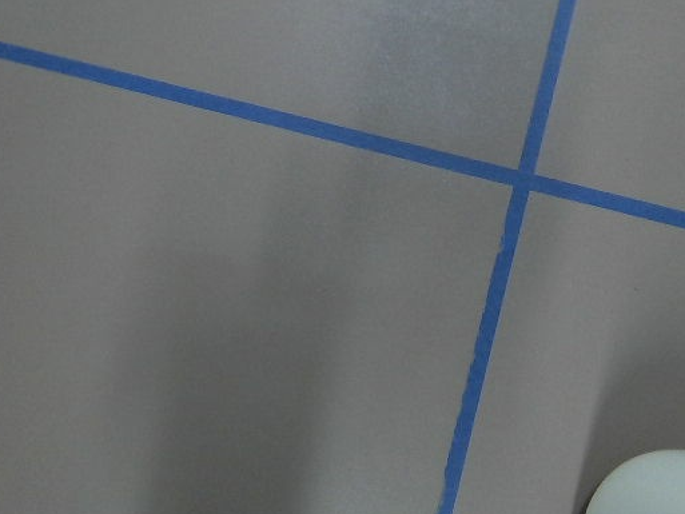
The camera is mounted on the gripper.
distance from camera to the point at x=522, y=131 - 37.4 centimeters.
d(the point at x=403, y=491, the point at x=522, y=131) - 22.5 centimeters.
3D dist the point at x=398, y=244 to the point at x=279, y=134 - 9.8 centimeters.
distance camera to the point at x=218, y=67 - 38.0 centimeters.
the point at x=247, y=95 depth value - 37.8 centimeters.
